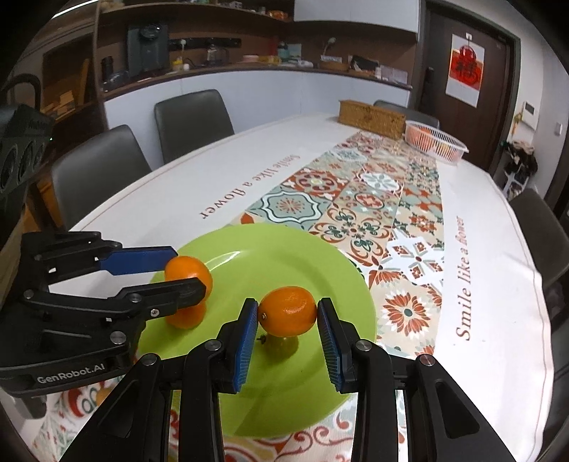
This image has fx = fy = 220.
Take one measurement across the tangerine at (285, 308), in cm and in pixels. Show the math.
Real size ≈ 2.9 cm
Opposite edges: (280, 287), (293, 336)
Size in pixels = √((293 - 280)² + (336 - 287)²) = 51 px
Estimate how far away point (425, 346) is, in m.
0.17
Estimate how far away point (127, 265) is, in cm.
12.1
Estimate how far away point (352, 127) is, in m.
0.73
